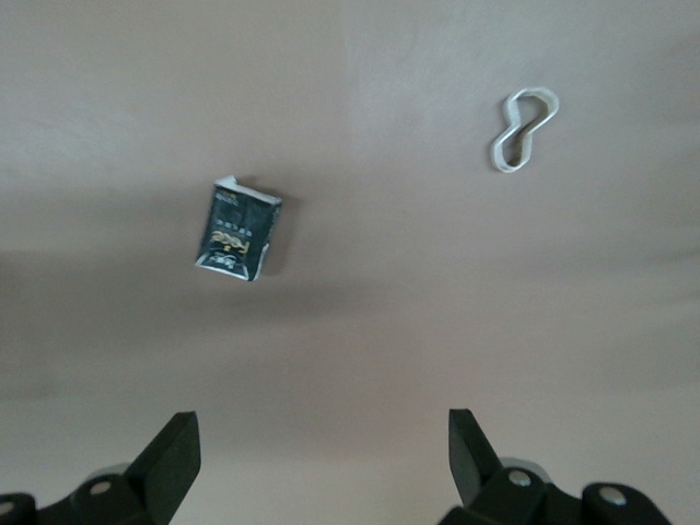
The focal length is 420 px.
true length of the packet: 3.0 inches
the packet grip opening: 2.1 inches
